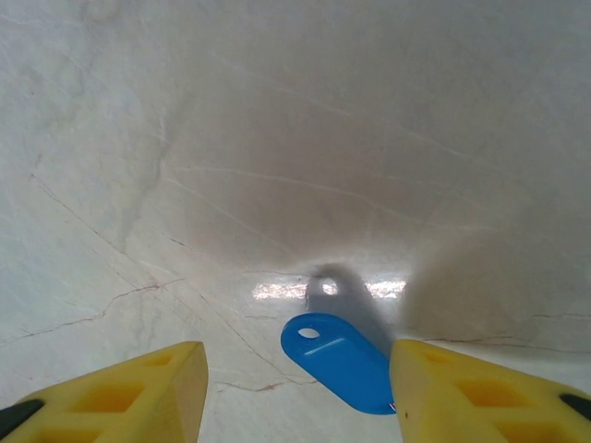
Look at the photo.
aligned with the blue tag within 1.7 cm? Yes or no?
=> yes
